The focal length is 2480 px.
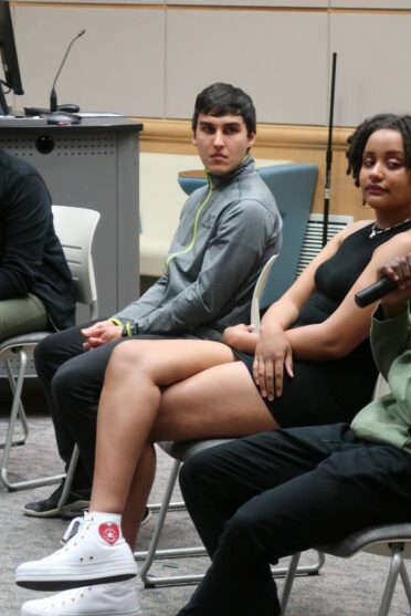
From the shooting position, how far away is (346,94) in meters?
12.0

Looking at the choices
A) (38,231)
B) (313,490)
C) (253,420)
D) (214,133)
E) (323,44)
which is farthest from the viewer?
(323,44)

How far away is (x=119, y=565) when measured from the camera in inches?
215

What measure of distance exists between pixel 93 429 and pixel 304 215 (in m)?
5.94

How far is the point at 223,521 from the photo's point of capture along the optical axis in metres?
4.98

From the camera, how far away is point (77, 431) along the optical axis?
247 inches

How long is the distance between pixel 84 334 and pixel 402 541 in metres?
2.22

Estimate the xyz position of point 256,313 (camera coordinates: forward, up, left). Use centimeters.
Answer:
(645, -1, -13)

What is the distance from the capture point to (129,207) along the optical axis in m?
9.57

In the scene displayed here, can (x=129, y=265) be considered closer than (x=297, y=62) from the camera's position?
Yes

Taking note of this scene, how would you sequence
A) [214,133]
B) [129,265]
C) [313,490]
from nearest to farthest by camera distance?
[313,490] → [214,133] → [129,265]

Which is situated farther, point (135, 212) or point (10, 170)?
point (135, 212)

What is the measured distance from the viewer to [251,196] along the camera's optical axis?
648 cm

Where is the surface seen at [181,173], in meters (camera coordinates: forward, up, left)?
(11.79, 0.64, 0.11)

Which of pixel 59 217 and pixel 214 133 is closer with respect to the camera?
pixel 214 133

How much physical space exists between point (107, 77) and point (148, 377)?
7.42m

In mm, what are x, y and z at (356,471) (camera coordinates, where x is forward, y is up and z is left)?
(4524, -298, -275)

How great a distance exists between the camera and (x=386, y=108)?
11.9 meters

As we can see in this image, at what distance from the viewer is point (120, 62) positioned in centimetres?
1281

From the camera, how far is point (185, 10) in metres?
12.5

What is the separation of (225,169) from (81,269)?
1509mm

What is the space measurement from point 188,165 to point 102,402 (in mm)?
6788

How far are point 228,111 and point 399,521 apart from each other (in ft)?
7.20
